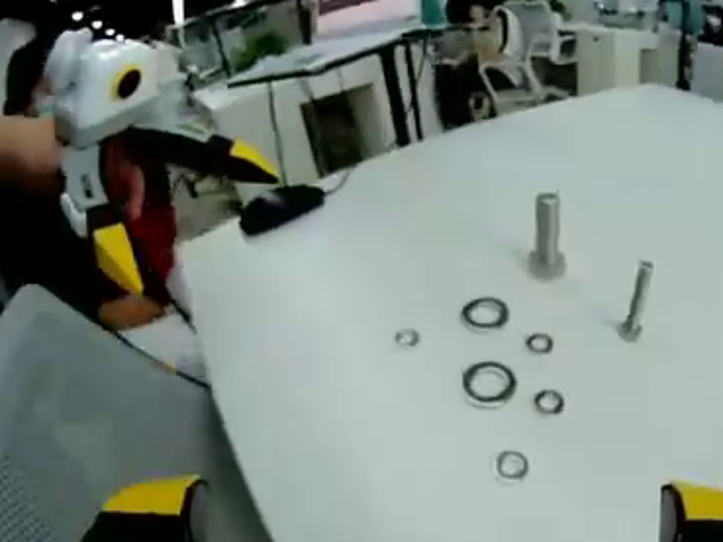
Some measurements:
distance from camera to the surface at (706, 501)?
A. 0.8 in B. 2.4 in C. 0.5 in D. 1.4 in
B
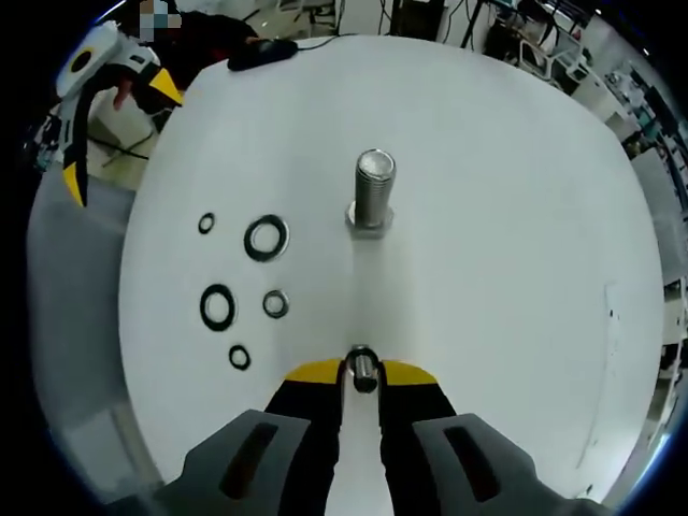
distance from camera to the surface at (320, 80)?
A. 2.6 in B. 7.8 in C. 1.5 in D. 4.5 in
B
